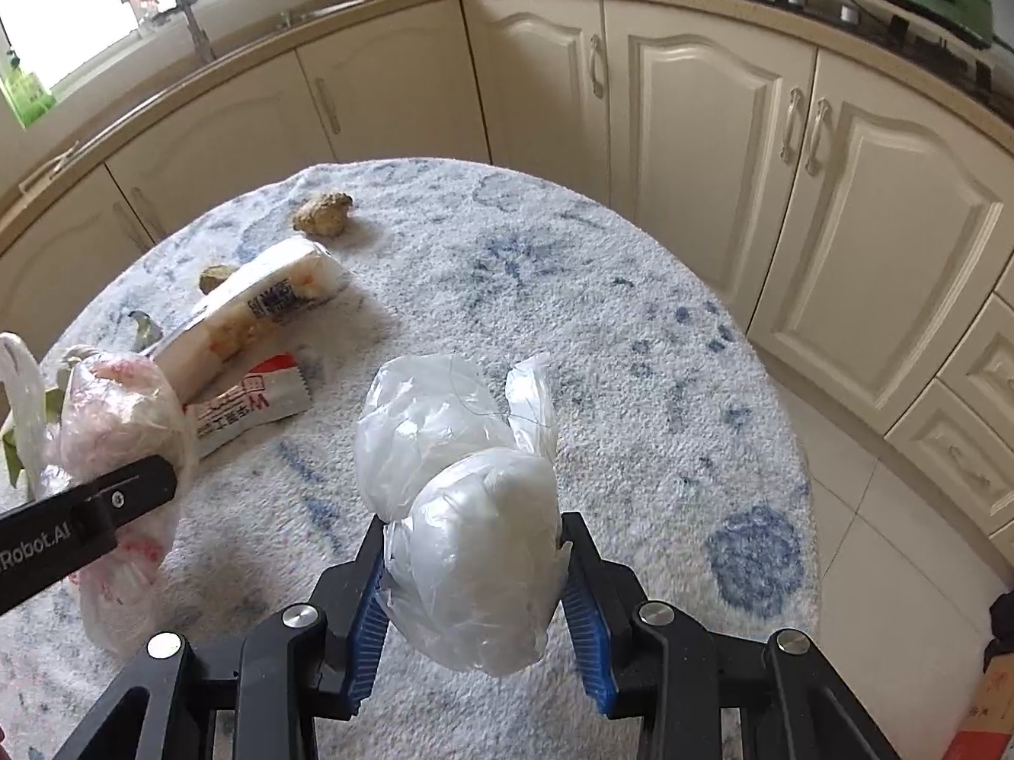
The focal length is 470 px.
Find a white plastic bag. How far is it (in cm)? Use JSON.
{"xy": [477, 562], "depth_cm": 8.6}
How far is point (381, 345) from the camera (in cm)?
21.6
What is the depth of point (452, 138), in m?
1.061
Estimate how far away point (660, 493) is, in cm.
15.4
